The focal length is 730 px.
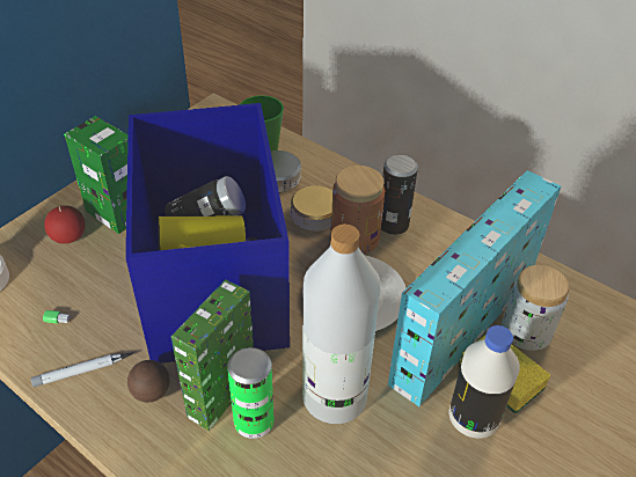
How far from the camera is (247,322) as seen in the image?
0.925 metres

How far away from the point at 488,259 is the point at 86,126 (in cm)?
65.6

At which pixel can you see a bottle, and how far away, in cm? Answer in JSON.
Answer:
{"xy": [338, 329], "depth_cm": 82.5}

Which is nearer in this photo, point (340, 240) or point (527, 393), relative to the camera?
point (340, 240)

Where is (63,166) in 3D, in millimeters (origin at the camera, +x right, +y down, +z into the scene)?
(-495, -141, 1390)

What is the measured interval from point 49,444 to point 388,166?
1.170 meters

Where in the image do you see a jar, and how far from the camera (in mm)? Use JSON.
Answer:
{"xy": [535, 307], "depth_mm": 995}

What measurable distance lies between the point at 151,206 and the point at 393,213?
40.1 centimetres

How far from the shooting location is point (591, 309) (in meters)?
1.118

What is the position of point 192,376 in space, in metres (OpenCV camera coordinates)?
(-0.152, 0.168, 0.877)

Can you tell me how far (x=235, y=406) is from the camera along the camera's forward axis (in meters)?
0.906

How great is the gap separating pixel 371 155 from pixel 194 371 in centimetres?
102.7

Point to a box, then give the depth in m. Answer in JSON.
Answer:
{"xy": [101, 170], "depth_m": 1.116}

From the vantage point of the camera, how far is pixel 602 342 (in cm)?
107.5

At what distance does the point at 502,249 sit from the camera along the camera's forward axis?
3.057ft

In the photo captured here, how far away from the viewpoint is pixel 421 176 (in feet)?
5.643

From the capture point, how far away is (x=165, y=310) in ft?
3.120

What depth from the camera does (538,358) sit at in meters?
1.052
